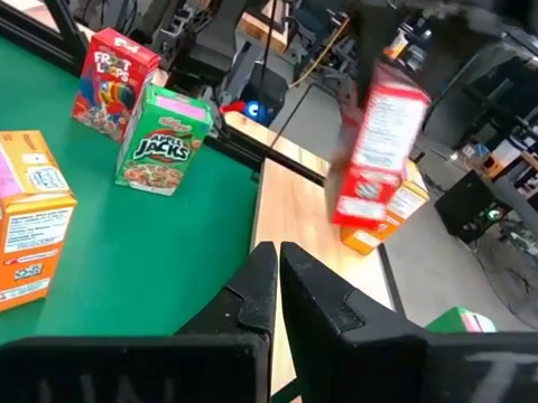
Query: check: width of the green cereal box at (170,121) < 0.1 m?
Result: Yes.
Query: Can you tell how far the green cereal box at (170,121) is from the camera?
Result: 0.388 m.
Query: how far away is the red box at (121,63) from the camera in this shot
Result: 0.431 m.
